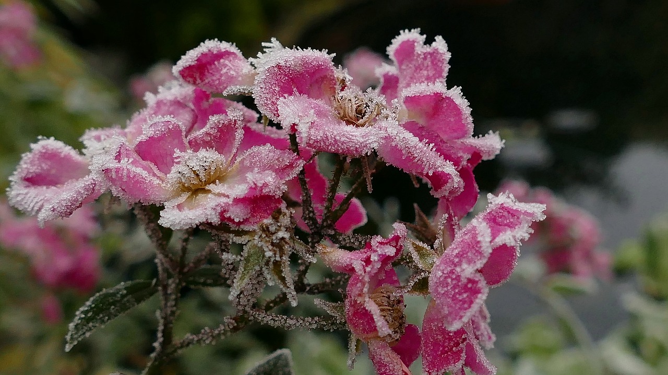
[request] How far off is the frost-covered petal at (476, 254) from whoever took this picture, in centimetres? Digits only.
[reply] 14.8
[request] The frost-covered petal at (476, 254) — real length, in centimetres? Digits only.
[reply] 2.8
